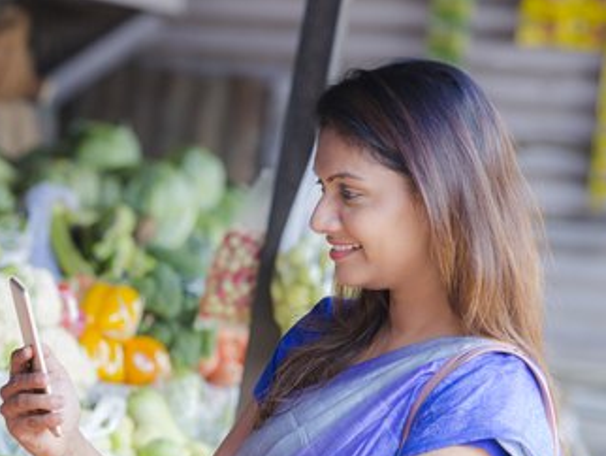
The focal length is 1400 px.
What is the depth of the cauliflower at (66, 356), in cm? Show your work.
Endpoints: (41, 328), (95, 386)
True size ≈ 23.2 cm
Size in pixels = √((95 − 41)² + (386 − 328)²) = 79 px
Depth = focal length × true size / size in pixels = 1400 × 23.2 / 79 = 411.1 cm
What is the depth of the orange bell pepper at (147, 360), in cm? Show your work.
Endpoints: (144, 335), (144, 385)
True size ≈ 16.6 cm
Size in pixels = 385 − 335 = 50 px
Depth = focal length × true size / size in pixels = 1400 × 16.6 / 50 = 464.8 cm
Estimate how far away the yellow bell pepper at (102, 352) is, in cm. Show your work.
Endpoints: (88, 327), (119, 384)
True size ≈ 20.6 cm
Size in pixels = √((119 − 88)² + (384 − 327)²) = 65 px
Depth = focal length × true size / size in pixels = 1400 × 20.6 / 65 = 443.7 cm
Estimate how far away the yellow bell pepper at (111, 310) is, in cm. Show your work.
Endpoints: (80, 308), (142, 308)
True size ≈ 20.6 cm
Size in pixels = 142 − 80 = 62 px
Depth = focal length × true size / size in pixels = 1400 × 20.6 / 62 = 465.2 cm
